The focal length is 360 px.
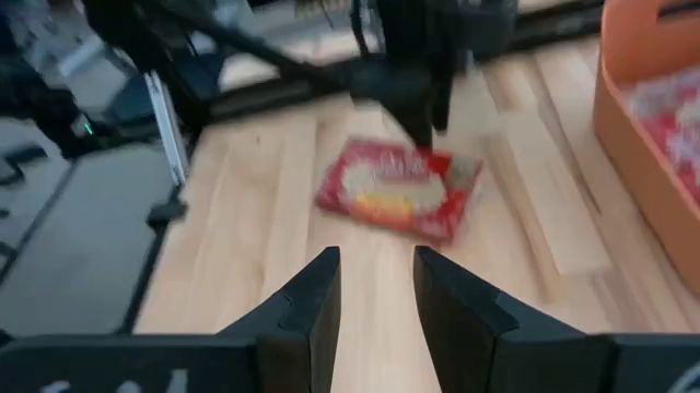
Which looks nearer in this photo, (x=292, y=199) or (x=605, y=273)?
(x=605, y=273)

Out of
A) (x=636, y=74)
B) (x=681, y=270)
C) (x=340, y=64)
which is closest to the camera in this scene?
(x=681, y=270)

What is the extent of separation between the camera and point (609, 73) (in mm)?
340

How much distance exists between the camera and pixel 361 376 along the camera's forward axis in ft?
0.95

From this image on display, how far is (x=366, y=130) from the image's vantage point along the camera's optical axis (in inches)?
18.17

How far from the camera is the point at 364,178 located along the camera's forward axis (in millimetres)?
394

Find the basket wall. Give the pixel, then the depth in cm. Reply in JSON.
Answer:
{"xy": [636, 151], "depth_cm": 28.0}

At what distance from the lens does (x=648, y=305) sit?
0.866 feet

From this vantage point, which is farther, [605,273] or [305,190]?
[305,190]

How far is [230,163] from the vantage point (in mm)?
497

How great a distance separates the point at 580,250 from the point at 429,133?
166mm

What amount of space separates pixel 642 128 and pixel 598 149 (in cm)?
8.9

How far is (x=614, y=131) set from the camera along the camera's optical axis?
31.1 cm

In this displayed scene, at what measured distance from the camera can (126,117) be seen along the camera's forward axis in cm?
58.5

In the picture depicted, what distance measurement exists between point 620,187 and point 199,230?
0.45 meters

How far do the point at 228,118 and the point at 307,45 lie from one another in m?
0.20

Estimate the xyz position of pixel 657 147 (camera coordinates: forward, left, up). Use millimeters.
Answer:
(264, -234, 38)

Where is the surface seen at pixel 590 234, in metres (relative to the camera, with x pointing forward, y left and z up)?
(0.306, -0.212, -0.031)

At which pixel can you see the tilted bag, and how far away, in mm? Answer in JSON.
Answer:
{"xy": [396, 188], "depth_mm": 376}
